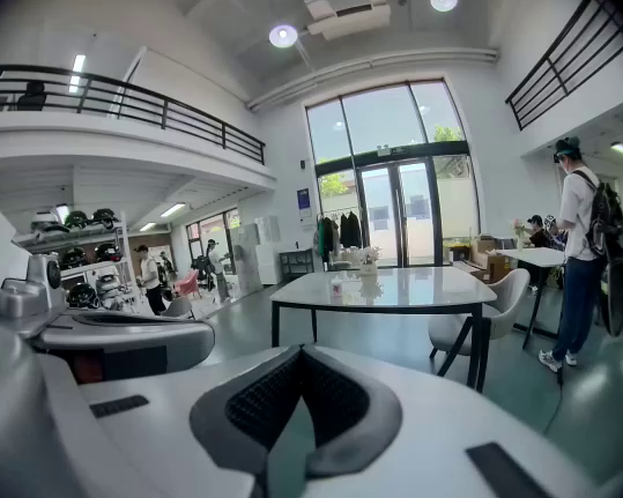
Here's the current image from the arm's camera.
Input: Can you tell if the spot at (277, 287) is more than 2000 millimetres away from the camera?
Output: Yes.
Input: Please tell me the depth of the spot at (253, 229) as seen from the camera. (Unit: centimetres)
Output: 409.1 centimetres.
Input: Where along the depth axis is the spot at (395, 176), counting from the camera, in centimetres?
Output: 344.9 centimetres.
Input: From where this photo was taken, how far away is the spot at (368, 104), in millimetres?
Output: 3438 millimetres.
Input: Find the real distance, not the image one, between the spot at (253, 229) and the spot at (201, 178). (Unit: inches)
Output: 64.1 inches.
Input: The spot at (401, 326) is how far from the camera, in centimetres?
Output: 162.9 centimetres.
